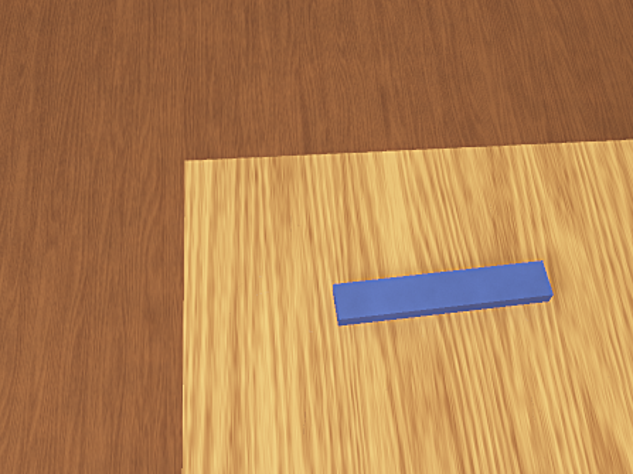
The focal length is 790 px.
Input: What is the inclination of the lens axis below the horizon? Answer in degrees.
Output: 61
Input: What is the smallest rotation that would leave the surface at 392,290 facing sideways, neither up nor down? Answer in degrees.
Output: 90
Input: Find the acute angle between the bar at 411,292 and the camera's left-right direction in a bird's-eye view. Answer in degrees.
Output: 8
